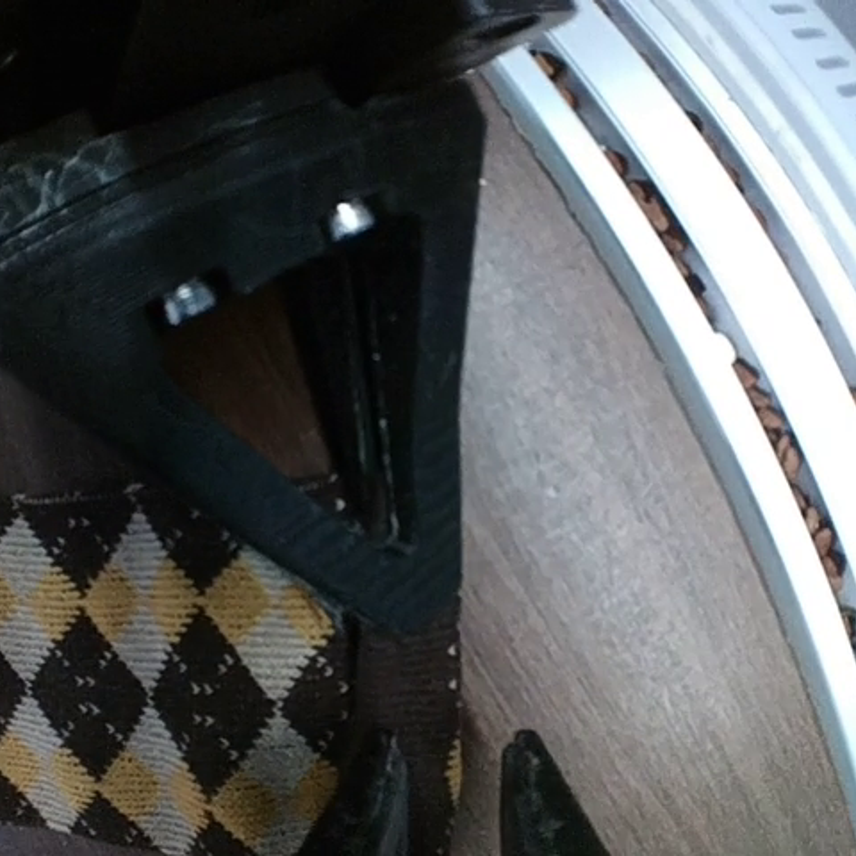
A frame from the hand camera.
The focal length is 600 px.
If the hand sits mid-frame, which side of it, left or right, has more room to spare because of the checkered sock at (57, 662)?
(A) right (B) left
A
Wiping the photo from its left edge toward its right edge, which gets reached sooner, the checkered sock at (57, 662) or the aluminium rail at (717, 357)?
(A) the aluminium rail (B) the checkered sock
B
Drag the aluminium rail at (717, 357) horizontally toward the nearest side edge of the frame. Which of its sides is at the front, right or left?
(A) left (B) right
B
